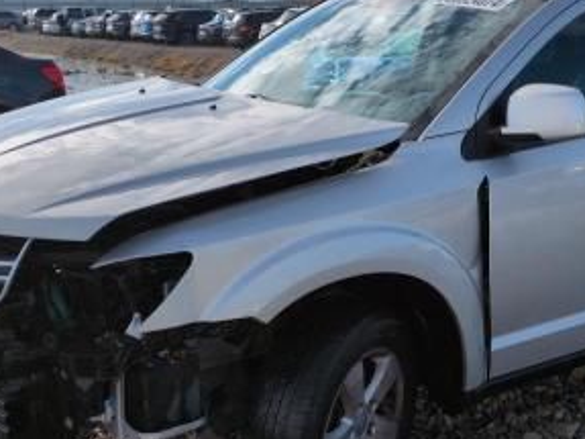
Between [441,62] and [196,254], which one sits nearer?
[196,254]

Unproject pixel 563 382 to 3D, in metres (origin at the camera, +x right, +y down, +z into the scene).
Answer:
(1.21, 0.73, 4.35)

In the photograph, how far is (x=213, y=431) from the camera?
2.95 m

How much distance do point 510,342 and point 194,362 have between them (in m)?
1.20

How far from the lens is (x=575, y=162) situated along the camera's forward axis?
3.44 m

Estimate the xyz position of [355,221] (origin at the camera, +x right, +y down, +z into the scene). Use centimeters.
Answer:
(19, 1, 300)

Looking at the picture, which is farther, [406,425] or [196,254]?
[406,425]

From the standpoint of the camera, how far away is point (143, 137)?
3335 millimetres

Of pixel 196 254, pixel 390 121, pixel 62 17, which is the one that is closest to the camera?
pixel 196 254

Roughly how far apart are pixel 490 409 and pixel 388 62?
1521 millimetres

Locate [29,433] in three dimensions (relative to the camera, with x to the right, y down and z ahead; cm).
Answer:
(-73, 60, 289)

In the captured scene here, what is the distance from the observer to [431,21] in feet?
12.4

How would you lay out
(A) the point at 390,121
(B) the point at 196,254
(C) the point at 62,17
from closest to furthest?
(B) the point at 196,254 → (A) the point at 390,121 → (C) the point at 62,17

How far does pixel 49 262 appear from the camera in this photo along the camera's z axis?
2.83 meters

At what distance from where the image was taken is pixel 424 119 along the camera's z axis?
10.8 feet

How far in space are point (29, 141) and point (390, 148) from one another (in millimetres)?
1196

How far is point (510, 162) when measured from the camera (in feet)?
10.9

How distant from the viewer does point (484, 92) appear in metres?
3.33

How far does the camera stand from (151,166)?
3026 mm

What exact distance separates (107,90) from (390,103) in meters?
1.45

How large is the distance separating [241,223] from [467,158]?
832mm

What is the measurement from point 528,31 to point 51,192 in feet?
5.56

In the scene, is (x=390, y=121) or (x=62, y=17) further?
(x=62, y=17)
